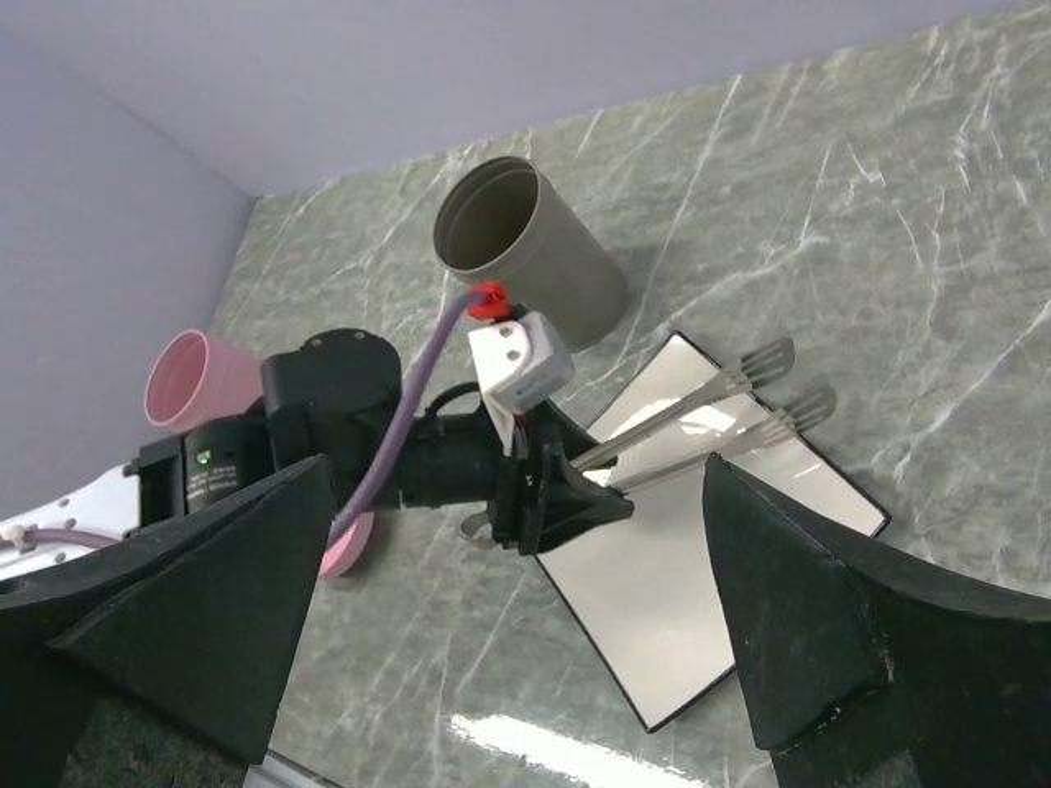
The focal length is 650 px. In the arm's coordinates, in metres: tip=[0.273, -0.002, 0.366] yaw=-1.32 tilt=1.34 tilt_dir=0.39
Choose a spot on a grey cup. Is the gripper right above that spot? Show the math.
Grey cup: at (567, 263)
Going straight down, the gripper lands at: (811, 612)
Offset right in the picture ≈ -0.124 m
Offset up in the picture ≈ 0.261 m
Picture right, in the arm's axes = (cos(yaw), sin(yaw)) = (cos(-1.32), sin(-1.32)) = (0.248, -0.969)
Picture up, in the arm's axes = (-sin(yaw), cos(yaw)) = (0.969, 0.248)
Move = offset right × picture right + offset up × picture up = -0.124 × (0.248, -0.969) + 0.261 × (0.969, 0.248) = (0.222, 0.185) m
New position = tip + move = (0.273, -0.002) + (0.222, 0.185) = (0.495, 0.183) m
Length of the move = √(0.222² + 0.185²) = 0.289 m
Lined up (within 0.02 m)? 0.289 ≥ 0.02, so no
